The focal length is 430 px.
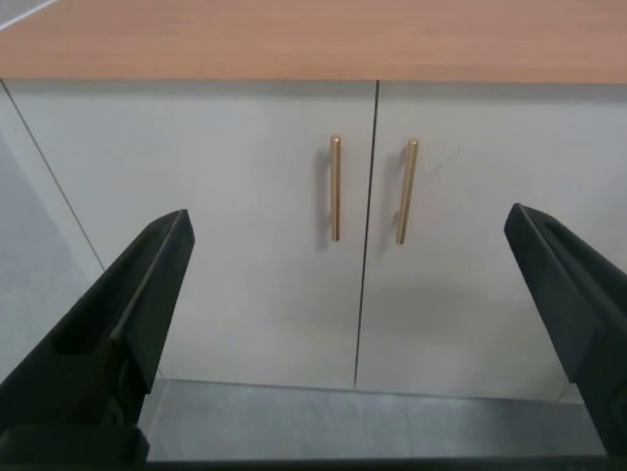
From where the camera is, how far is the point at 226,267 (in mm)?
619

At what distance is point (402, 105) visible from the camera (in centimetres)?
41.7

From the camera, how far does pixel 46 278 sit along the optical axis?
0.576 metres

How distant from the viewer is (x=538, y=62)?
0.375 meters

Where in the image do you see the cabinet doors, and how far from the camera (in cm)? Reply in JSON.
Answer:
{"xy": [230, 262], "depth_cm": 60.9}

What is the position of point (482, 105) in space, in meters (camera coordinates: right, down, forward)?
(0.167, -0.128, 0.411)

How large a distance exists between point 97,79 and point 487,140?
1.326ft

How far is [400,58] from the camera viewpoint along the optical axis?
387 millimetres

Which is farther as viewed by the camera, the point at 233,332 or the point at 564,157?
the point at 233,332

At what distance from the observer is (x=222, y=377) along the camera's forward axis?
845 mm

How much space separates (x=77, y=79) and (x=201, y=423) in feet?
2.432

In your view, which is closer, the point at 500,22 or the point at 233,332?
the point at 500,22

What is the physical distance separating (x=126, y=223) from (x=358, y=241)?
313mm

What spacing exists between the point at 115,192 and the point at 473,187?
0.437 m

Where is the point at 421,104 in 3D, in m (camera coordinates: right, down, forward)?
(0.107, -0.130, 0.414)

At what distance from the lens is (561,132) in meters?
0.427

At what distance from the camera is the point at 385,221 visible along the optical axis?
21.01 inches

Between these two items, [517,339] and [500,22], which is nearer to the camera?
[500,22]
